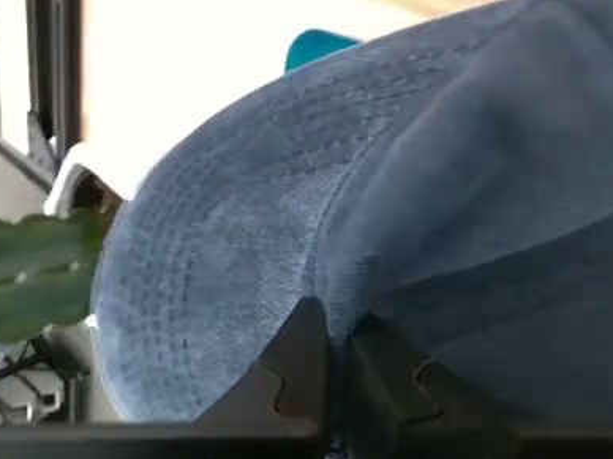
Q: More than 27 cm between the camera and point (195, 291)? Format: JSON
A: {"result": false}
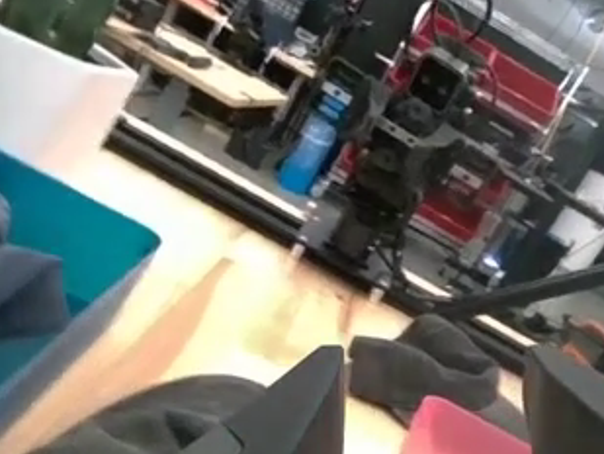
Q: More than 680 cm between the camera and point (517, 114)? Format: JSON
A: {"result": false}
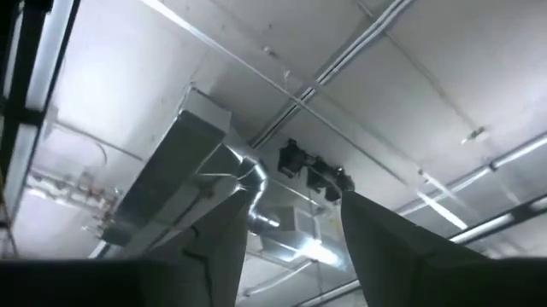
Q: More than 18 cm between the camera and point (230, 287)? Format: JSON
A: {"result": false}
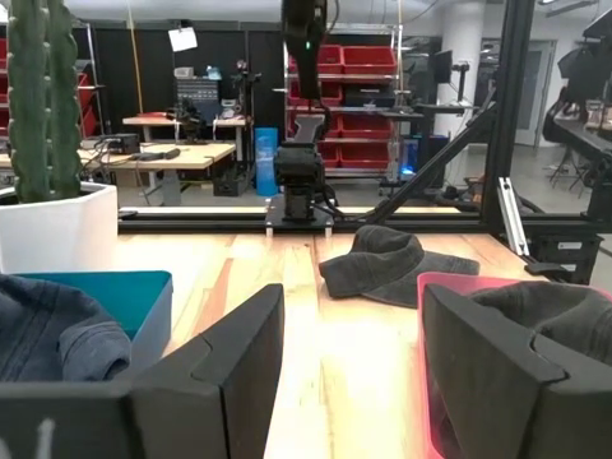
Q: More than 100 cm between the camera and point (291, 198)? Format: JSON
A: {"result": false}
